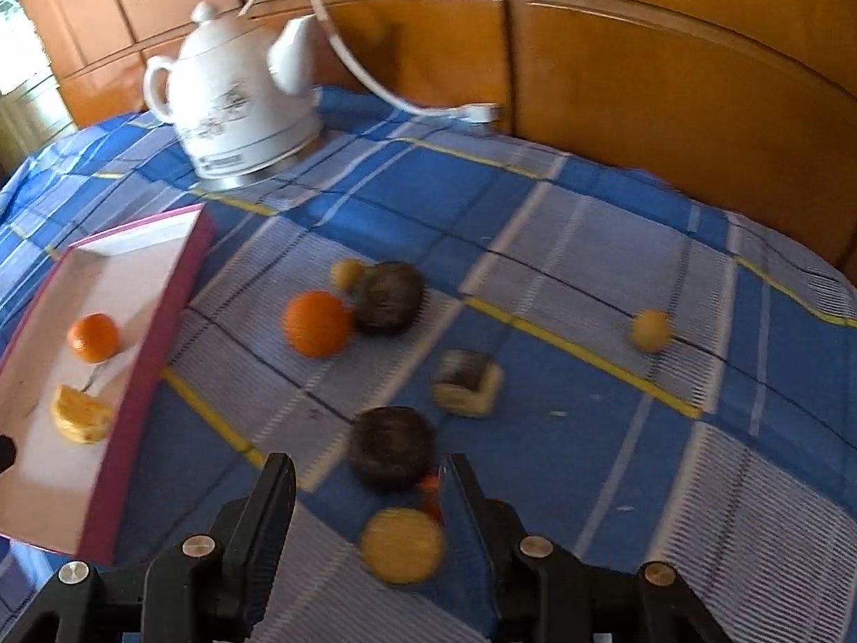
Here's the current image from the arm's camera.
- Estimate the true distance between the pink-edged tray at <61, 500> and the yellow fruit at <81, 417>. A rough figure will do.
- 6cm
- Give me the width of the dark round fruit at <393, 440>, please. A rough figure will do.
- 4cm
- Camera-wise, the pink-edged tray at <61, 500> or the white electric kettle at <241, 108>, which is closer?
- the pink-edged tray
